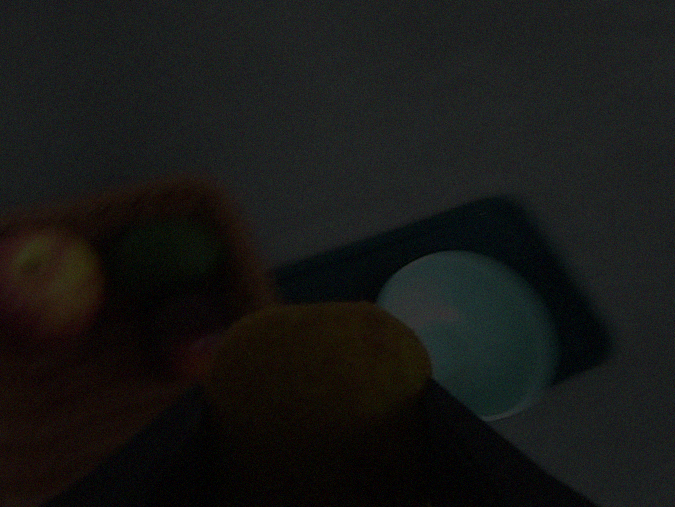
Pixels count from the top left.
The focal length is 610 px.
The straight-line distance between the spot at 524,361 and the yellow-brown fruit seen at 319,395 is 37 cm.
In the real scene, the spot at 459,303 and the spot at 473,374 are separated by 6 cm, point to point.
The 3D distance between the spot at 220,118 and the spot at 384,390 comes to 46 cm.
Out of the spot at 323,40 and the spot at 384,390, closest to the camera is the spot at 384,390.
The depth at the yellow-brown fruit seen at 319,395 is 10 cm.
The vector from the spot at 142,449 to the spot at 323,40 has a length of 56 cm.
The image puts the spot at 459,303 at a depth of 48 cm.
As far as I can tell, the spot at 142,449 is 9 cm from the camera.
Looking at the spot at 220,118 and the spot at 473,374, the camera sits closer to the spot at 473,374.
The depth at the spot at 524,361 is 44 cm.
